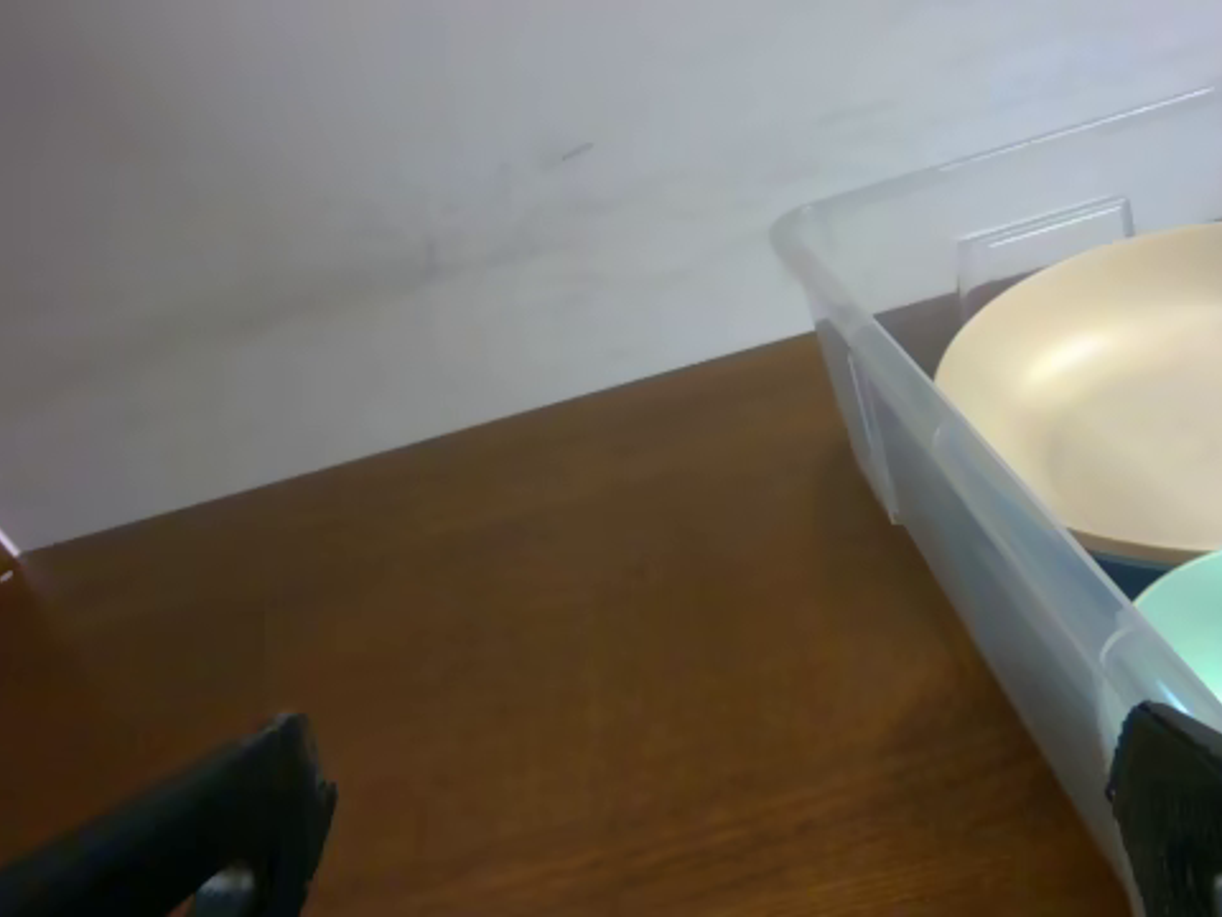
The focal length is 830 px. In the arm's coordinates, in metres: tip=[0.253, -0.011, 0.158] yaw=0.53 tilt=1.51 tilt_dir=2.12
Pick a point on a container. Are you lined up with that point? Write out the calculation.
Container: pixel (981, 520)
Where the gripper would land if it went straight down: below the image
Offset right in the image ≈ 0.049 m
Offset up in the image ≈ 0.090 m
Image right, in the arm's axes = (cos(yaw), sin(yaw)) = (cos(0.53), sin(0.53)) = (0.863, 0.506)
Image up, in the arm's axes = (-sin(yaw), cos(yaw)) = (-0.506, 0.863)
Move = offset right × image right + offset up × image up = 0.049 × (0.863, 0.506) + 0.090 × (-0.506, 0.863) = (-0.003, 0.102) m
New position = tip + move = (0.253, -0.011) + (-0.003, 0.102) = (0.250, 0.091) m
Distance to move = √((-0.003)² + 0.102²) = 0.102 m
Lined up (within 0.02 m)? 0.102 ≥ 0.02, so no
